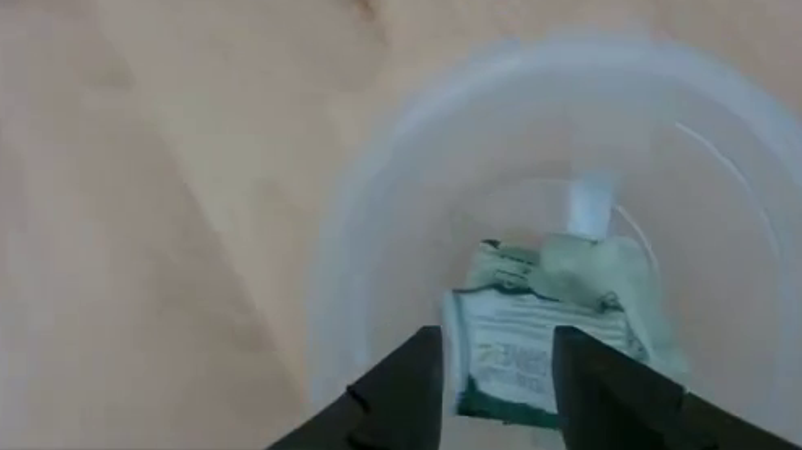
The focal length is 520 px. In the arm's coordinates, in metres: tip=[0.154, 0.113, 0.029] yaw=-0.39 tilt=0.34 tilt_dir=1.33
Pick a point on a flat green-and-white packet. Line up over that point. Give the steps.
Flat green-and-white packet: pixel (511, 352)
Going straight down, the gripper lands at: (491, 334)
Offset right in the image ≈ 0.004 m
Offset up in the image ≈ -0.004 m
Image right, in the arm's axes = (cos(yaw), sin(yaw)) = (cos(-0.39), sin(-0.39)) = (0.925, -0.380)
Image up, in the arm's axes = (-sin(yaw), cos(yaw)) = (0.380, 0.925)
Move = offset right × image right + offset up × image up = 0.004 × (0.925, -0.380) + (-0.004) × (0.380, 0.925) = (0.002, -0.005) m
New position = tip + move = (0.154, 0.113) + (0.002, -0.005) = (0.156, 0.108) m
Length of the move = √(0.002² + (-0.005)²) = 0.005 m
Lined up to begin with (within 0.02 m)? 0.005 < 0.02, so yes
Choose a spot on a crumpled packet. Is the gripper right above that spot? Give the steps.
Crumpled packet: pixel (575, 267)
Going straight down, the gripper lands at: (491, 334)
Offset right in the image ≈ 0.021 m
Offset up in the image ≈ 0.016 m
Image right, in the arm's axes = (cos(yaw), sin(yaw)) = (cos(-0.39), sin(-0.39)) = (0.925, -0.380)
Image up, in the arm's axes = (-sin(yaw), cos(yaw)) = (0.380, 0.925)
Move = offset right × image right + offset up × image up = 0.021 × (0.925, -0.380) + 0.016 × (0.380, 0.925) = (0.026, 0.007) m
New position = tip + move = (0.154, 0.113) + (0.026, 0.007) = (0.180, 0.120) m
Length of the move = √(0.026² + 0.007²) = 0.027 m
Lined up (within 0.02 m)? 0.027 ≥ 0.02, so no
